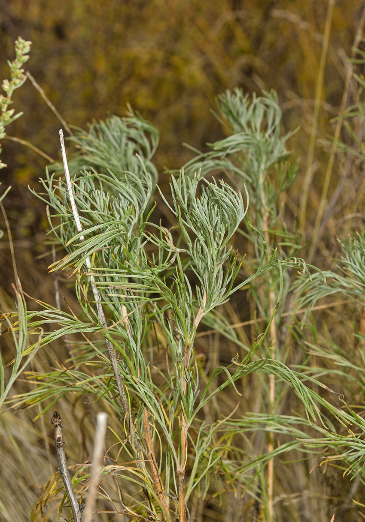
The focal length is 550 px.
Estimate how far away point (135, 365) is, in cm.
38.0
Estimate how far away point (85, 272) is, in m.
0.357
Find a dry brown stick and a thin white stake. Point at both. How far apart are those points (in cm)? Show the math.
Dry brown stick: at (49, 103), depth ≈ 47.7 cm
Thin white stake: at (93, 283), depth ≈ 34.0 cm
Gap in the image plane ≈ 16.2 cm
Depth gap = 47.7 − 34.0 = 13.7 cm
Total distance = √(gap in the image plane² + depth gap²) = √(16.2² + 13.7²) = 21.2 cm
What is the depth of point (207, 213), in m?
0.353
